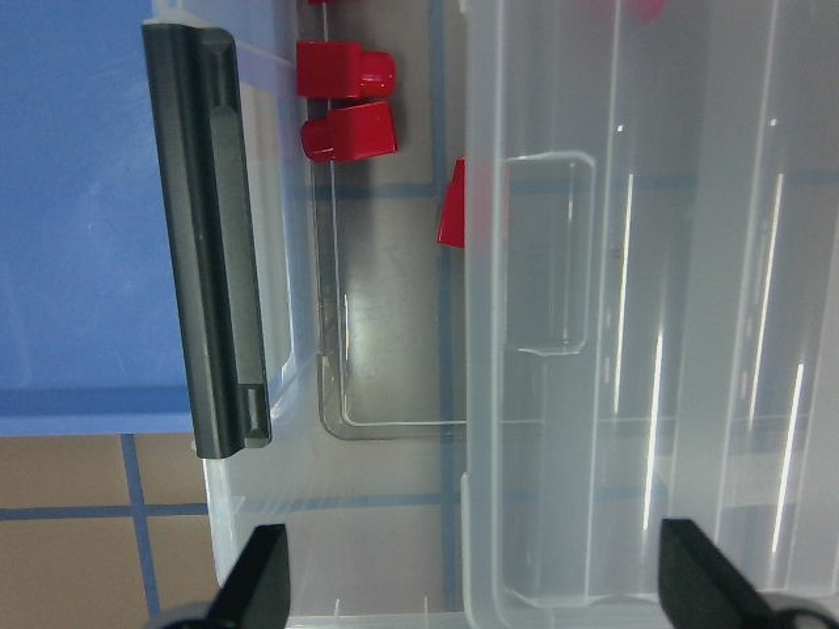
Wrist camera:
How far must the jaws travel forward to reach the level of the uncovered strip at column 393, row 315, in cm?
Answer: about 28 cm
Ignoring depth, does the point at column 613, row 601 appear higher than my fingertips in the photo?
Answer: no
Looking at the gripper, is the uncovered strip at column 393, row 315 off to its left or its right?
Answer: left
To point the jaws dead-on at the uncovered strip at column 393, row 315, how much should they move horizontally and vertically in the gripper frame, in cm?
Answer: 4 cm left; 3 cm up
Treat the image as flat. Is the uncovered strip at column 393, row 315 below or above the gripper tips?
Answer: above
